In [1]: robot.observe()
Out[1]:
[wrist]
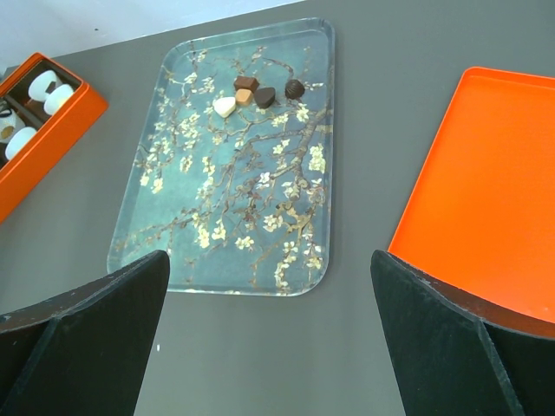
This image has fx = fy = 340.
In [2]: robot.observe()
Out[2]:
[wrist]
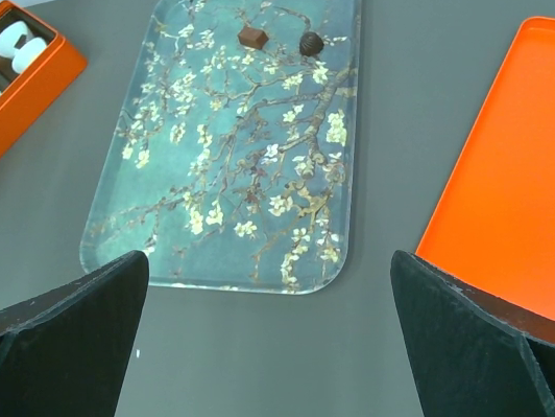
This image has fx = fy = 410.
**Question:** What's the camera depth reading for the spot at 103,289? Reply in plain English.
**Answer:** It's roughly 11.0 centimeters from the lens.

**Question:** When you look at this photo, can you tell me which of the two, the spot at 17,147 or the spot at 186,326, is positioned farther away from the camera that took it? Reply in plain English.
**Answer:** It's the spot at 17,147.

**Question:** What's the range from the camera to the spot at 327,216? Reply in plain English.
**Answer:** The camera is 41.1 centimeters from the spot at 327,216.

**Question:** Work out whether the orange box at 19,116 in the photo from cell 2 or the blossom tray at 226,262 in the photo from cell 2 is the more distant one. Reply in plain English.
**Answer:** The orange box is farther.

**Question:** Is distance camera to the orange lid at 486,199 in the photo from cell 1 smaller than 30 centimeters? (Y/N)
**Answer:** N

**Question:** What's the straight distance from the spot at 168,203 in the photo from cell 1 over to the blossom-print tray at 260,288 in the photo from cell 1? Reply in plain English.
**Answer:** Around 19.4 centimeters.

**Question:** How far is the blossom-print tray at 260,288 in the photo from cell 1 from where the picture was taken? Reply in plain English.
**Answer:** It's 40.8 centimeters away.

